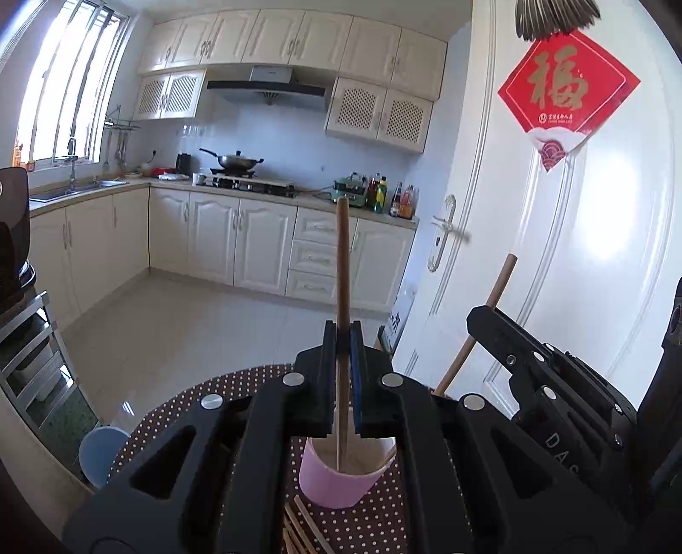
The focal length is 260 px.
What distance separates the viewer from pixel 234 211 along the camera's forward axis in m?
1.686

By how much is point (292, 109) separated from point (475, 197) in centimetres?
185.1

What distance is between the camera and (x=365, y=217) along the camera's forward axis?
5.748 feet

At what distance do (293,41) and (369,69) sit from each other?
0.615 meters

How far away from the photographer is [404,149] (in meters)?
1.934

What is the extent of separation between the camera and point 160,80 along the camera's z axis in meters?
1.474

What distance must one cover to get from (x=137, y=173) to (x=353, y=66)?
206.4 centimetres

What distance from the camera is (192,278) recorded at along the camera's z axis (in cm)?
186.2

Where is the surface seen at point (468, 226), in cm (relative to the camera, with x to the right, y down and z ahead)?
(34.8, -10.6, 68.0)

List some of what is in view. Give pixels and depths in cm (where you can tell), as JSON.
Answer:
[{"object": "pink cup", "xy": [337, 480], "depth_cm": 16.2}, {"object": "blue bin", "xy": [100, 456]}, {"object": "white door", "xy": [554, 256], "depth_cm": 38.8}, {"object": "wooden chopstick", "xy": [342, 264]}, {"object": "brown polka-dot table", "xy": [171, 409], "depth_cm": 26.1}]

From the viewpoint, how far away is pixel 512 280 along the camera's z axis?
0.493 meters

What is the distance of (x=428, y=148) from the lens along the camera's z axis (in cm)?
178.8

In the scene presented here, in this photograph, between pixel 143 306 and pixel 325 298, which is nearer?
pixel 143 306

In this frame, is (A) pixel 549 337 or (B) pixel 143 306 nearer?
(A) pixel 549 337

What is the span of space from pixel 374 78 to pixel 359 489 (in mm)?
2090

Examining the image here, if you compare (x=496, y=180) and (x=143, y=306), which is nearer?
(x=496, y=180)

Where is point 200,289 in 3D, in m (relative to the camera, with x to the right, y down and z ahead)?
(-1.084, 0.188, 1.814)

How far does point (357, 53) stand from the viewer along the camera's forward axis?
58.42 inches
